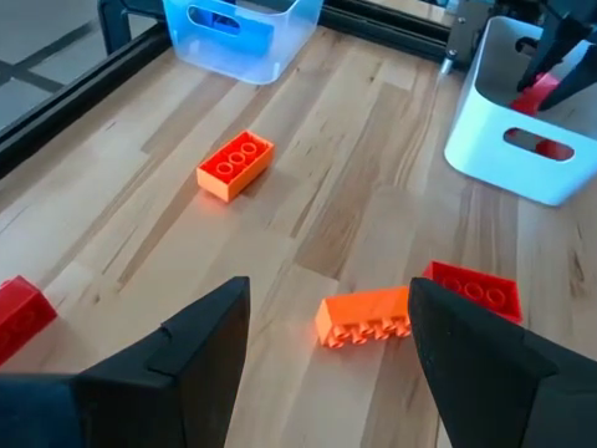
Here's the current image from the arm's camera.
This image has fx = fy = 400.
Could you tell me whether the orange block at (235, 166) would fit into a gap 8 cm wide?
Answer:
Yes.
Tell me the actual length of the orange block at (235, 166). (Unit: centimeters)
Answer:
6.7 cm.
I'm trying to figure out if the red block at (489, 290) or the orange block at (235, 166) is closer to the camera. Which?
Answer:
The red block.
